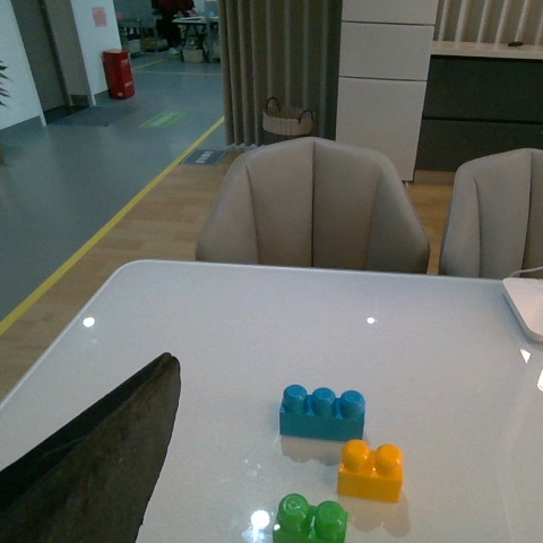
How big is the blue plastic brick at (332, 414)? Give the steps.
Actual size: about 9.1 cm
Opposite edges: (281, 409), (363, 417)
Apparent size = sqrt((363 - 281)^2 + (417 - 409)^2) = 82 px
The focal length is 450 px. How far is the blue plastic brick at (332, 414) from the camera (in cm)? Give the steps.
Depth = focal length * actual size / apparent size = 450 * 9.1 / 82 = 49.9 cm
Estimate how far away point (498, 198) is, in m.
0.944
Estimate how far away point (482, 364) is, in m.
0.652
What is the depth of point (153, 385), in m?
0.086
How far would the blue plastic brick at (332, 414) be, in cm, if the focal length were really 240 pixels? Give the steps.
Depth = focal length * actual size / apparent size = 240 * 9.1 / 82 = 26.6 cm
